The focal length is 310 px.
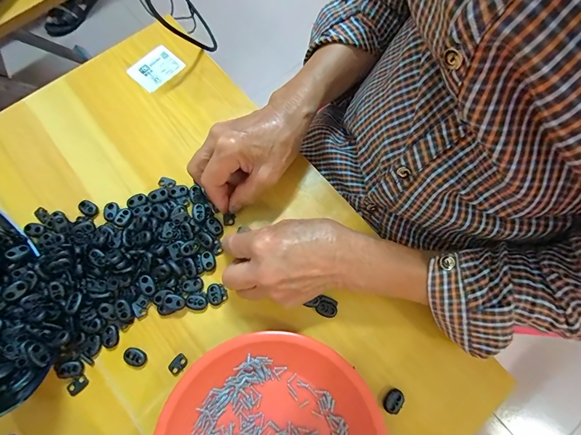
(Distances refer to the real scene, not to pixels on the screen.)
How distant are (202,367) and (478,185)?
0.286 meters

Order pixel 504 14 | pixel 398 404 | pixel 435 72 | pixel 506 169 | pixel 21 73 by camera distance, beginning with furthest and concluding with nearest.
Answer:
pixel 21 73
pixel 398 404
pixel 435 72
pixel 506 169
pixel 504 14

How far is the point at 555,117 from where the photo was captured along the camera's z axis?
0.161m

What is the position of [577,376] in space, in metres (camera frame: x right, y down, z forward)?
(0.884, 0.489, 0.964)

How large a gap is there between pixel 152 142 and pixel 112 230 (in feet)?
0.510

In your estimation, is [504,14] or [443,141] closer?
[504,14]

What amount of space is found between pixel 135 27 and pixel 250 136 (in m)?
1.248

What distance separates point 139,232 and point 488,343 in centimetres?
34.1

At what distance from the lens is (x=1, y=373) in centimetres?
25.5

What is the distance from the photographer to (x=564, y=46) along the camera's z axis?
146 millimetres

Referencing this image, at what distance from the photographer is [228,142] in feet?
0.914

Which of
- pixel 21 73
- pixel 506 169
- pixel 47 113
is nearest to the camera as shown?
pixel 506 169

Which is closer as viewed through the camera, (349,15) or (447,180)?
(447,180)

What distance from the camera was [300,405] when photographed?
0.292 metres

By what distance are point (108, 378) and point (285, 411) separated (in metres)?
0.173

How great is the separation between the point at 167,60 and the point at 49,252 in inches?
10.51

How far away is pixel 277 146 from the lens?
0.296m

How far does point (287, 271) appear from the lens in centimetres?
25.3

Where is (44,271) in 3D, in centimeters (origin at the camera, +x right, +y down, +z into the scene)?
(-24.1, 5.3, 30.6)

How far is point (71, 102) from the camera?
0.395 metres

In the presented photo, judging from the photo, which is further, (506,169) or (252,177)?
(252,177)

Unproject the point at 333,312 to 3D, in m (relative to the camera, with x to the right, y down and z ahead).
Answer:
(0.043, 0.095, 0.315)

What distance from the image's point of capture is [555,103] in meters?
0.157
